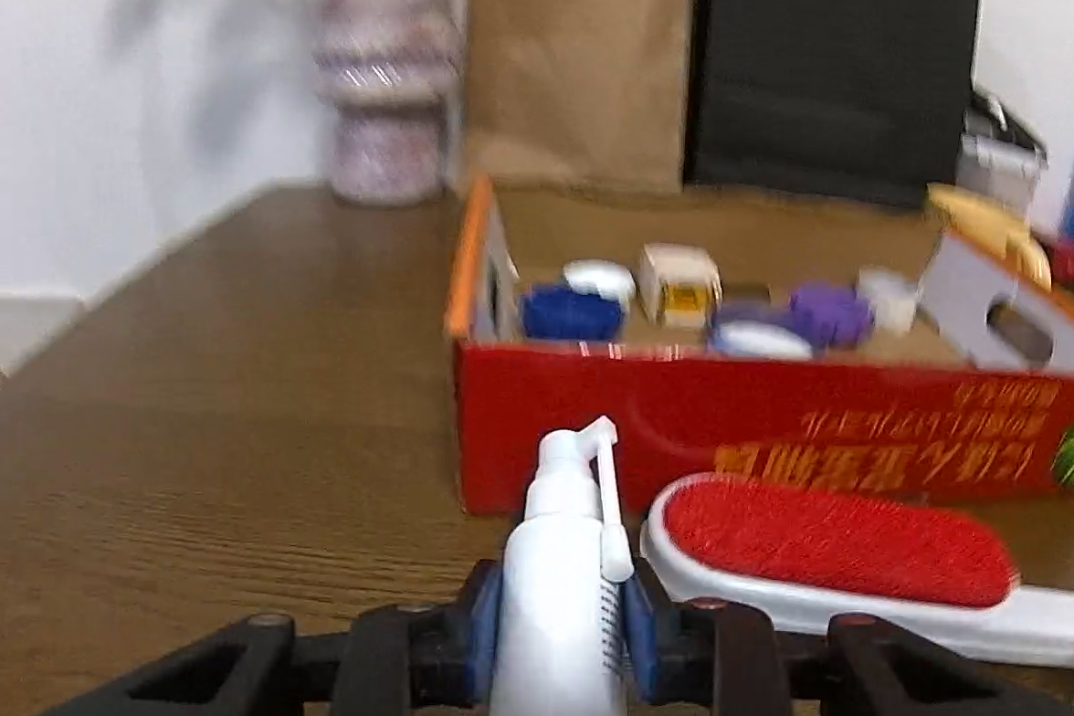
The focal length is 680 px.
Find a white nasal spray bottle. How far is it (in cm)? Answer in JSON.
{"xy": [557, 620], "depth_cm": 12.4}
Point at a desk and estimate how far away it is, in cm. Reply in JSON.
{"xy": [156, 457], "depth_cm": 25.9}
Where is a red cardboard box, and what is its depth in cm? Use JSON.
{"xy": [796, 427], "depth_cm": 22.8}
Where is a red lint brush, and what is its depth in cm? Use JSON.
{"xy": [824, 551], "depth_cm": 19.5}
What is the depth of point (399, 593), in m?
0.210
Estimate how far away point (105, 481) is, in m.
0.241
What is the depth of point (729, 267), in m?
0.434
